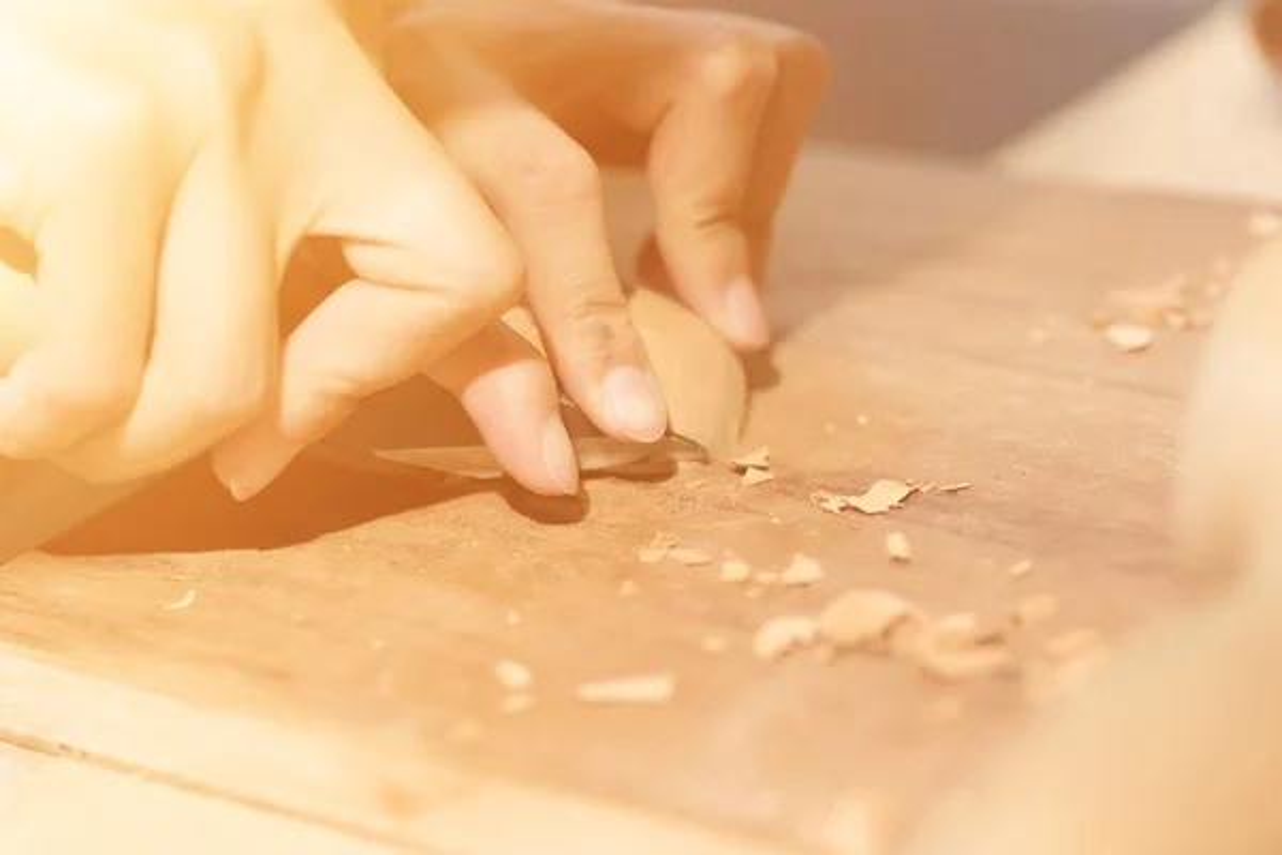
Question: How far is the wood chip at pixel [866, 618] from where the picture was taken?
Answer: approximately 49.5 cm

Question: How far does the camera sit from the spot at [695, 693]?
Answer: approximately 47.6 cm

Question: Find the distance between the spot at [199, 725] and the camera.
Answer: approximately 48.0 cm

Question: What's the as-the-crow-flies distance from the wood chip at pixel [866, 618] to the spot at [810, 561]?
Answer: approximately 3.7 cm

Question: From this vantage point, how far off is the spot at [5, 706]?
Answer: approximately 50.2 cm

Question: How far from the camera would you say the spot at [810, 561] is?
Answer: approximately 52.9 cm

